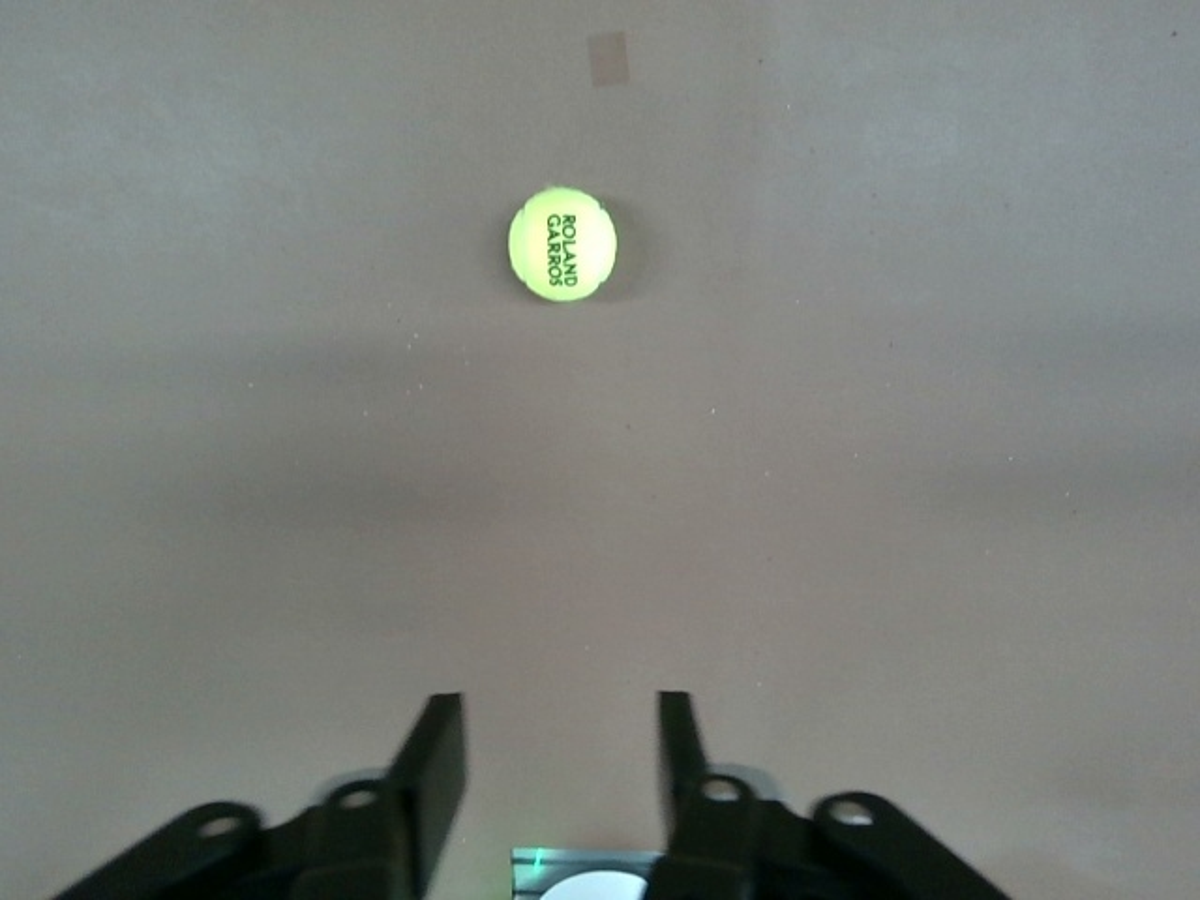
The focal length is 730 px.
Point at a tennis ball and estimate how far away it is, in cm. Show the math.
Location: (559, 244)
Edges: (562, 188), (562, 302)
Size in the image = 302 - 188 = 114 px
Real size ~ 6.8 cm
Distance from the camera = focal length * real size / size in the image = 730 * 6.8 / 114 = 43.5 cm
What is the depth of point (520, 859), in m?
0.67
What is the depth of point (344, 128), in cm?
47.3
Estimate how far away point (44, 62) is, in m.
0.47
